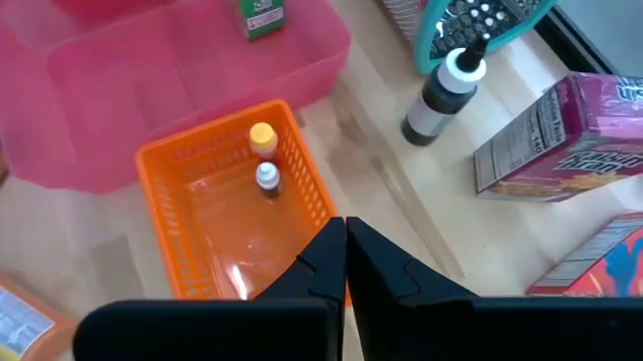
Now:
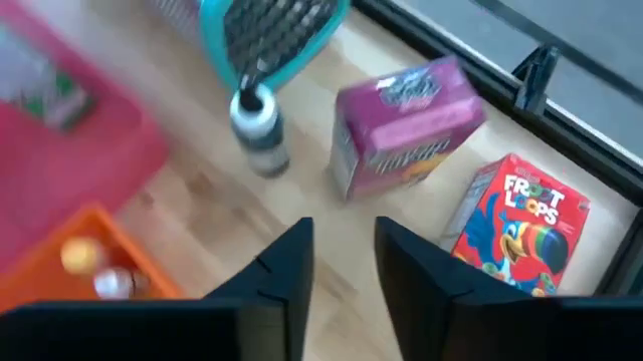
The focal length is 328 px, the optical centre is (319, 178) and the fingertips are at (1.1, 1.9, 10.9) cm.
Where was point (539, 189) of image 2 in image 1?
out of view
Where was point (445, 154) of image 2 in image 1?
[614, 178]
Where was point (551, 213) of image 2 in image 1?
out of view
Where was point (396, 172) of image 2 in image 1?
[562, 176]
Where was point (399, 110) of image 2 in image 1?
[632, 104]
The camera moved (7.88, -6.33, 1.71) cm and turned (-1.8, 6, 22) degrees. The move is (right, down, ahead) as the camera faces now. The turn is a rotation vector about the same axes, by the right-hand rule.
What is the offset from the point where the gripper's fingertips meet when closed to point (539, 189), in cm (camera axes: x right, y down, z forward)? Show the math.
Match in image 1: out of view, so can't triangulate
Depth by eye ≈ 24.5 cm
Right of the camera ≈ 16.6 cm
Down from the camera ≈ 0.8 cm
From the fingertips = (right, down, depth) - fingertips = (16.6, 0.8, 24.5) - (1.1, 1.9, 10.9) = (15.5, -1.1, 13.6) cm
Would the fingertips close on that exact spot? no
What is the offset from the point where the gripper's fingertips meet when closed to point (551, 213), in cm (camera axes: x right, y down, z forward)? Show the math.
Match in image 1: out of view, so can't triangulate
Depth by eye ≈ 24.0 cm
Right of the camera ≈ 17.2 cm
Down from the camera ≈ 2.6 cm
From the fingertips = (right, down, depth) - fingertips = (17.2, 2.6, 24.0) - (1.1, 1.9, 10.9) = (16.1, 0.7, 13.1) cm
Would the fingertips close on that exact spot? no
